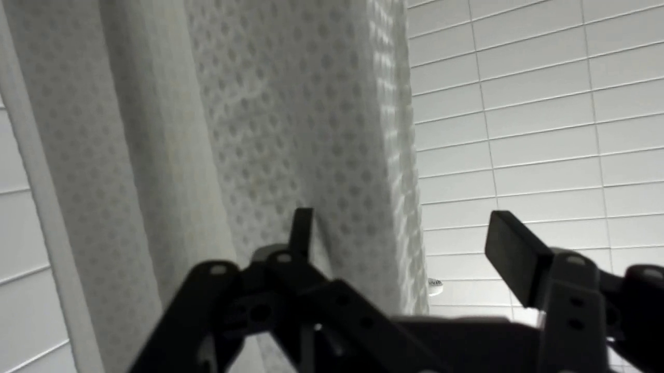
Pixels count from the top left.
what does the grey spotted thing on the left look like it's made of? thin fabric
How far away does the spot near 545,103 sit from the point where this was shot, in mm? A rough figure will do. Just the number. 941
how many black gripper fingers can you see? two
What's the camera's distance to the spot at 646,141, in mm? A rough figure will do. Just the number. 877
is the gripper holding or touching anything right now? It's open and not clamped on anything, though the left finger is at or very near the grey spotted curtain.
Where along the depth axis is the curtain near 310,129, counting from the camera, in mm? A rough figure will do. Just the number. 140
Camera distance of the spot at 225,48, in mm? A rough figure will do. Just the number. 149
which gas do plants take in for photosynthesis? carbon dioxide
